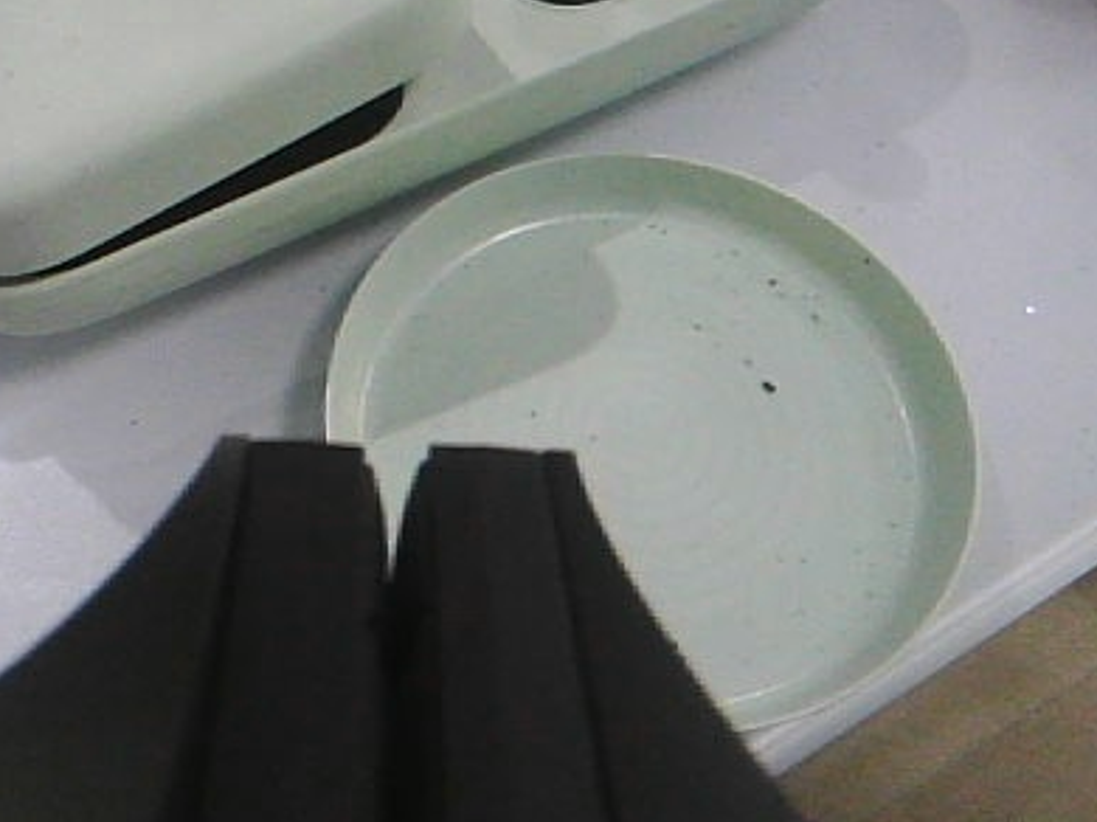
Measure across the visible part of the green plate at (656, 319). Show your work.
Physical span ≈ 18.4 cm
Edges: (400, 236), (953, 578)
Apparent span = √((953 − 400)² + (578 − 236)²) = 650 px
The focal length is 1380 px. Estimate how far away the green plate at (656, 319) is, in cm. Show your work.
Distance from the camera = focal length × physical span / apparent span = 1380 × 18.4 / 650 = 39.1 cm
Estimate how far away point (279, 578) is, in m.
0.095
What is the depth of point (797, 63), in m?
0.503
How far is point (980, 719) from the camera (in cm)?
111.7
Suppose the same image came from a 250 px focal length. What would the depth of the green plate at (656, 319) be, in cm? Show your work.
Distance from the camera = focal length × physical span / apparent span = 250 × 18.4 / 650 = 7.1 cm
